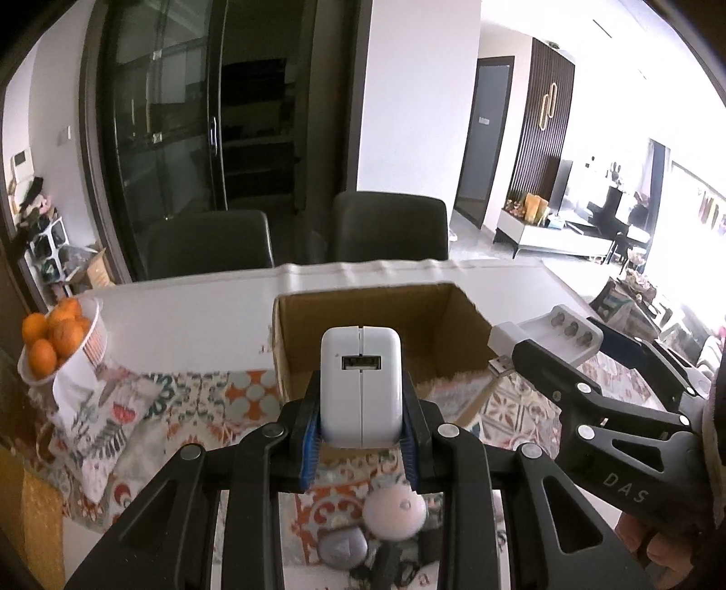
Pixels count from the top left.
Camera-to-point <388, 433> range?
a. 86 mm b. 375 mm c. 230 mm d. 141 mm
a
What is the distance between the camera and point <453, 118>?
a. 455 mm b. 739 mm c. 1197 mm
c
Depth check: which is nearer the camera, point <362, 415> or point <262, 399>?
a. point <362, 415> b. point <262, 399>
a
